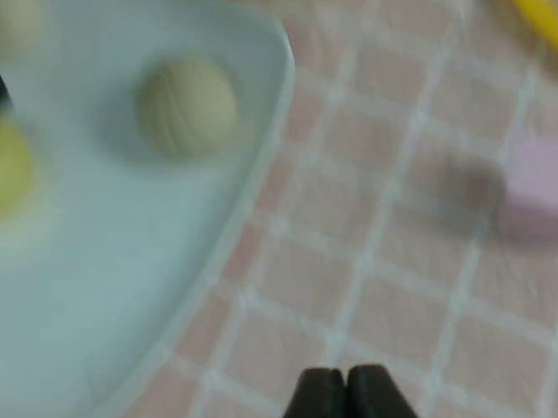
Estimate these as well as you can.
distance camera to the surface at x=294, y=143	41 cm
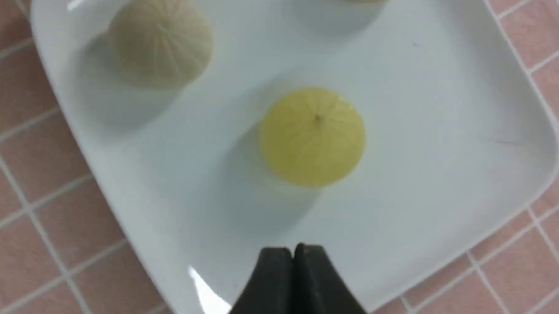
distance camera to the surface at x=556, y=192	37 cm
